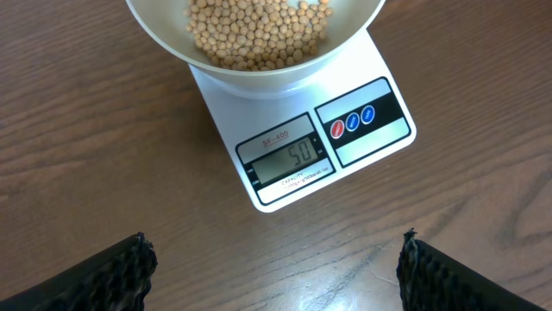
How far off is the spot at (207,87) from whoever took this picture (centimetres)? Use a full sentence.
The range from the camera to the spot at (207,87) is 23.3cm.
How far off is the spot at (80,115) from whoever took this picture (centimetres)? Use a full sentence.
The range from the camera to the spot at (80,115) is 25.7cm.
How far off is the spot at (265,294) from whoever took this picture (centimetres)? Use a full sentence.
The range from the camera to the spot at (265,294) is 23.6cm.
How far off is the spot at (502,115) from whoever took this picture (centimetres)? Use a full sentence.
The range from the camera to the spot at (502,115) is 25.1cm.
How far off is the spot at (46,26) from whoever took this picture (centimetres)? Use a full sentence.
The range from the camera to the spot at (46,26) is 27.0cm.
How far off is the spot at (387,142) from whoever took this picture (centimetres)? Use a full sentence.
The range from the camera to the spot at (387,142) is 23.5cm.
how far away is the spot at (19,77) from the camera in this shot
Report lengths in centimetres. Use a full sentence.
The camera sees the spot at (19,77) at a depth of 26.3cm.
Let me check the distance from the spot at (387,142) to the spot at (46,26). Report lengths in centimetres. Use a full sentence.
The Euclidean distance from the spot at (387,142) to the spot at (46,26) measures 33.9cm.
